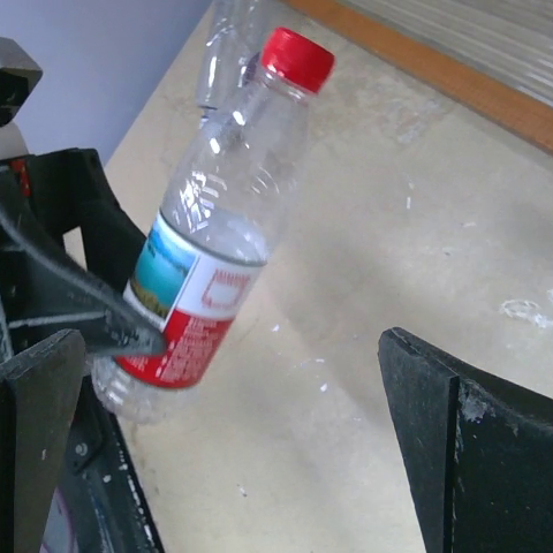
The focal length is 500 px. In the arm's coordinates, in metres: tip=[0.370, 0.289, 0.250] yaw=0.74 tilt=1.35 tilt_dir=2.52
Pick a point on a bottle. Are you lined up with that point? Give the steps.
Bottle: at (218, 227)
Spot straight below the gripper: (483, 408)
Error right in the picture ≈ -0.050 m
Error up in the picture ≈ 0.071 m
Picture right, in the arm's axes = (cos(yaw), sin(yaw)) = (cos(0.74), sin(0.74)) = (0.738, 0.674)
Picture up, in the arm's axes = (-sin(yaw), cos(yaw)) = (-0.674, 0.738)
Move = error right * picture right + error up * picture up = -0.050 * (0.738, 0.674) + 0.071 * (-0.674, 0.738) = (-0.085, 0.019) m
New position = tip + move = (0.370, 0.289) + (-0.085, 0.019) = (0.285, 0.308) m
Distance to move = sqrt((-0.085)^2 + 0.019^2) = 0.087 m
Lined up (within 0.02 m)? 0.087 >= 0.02, so no
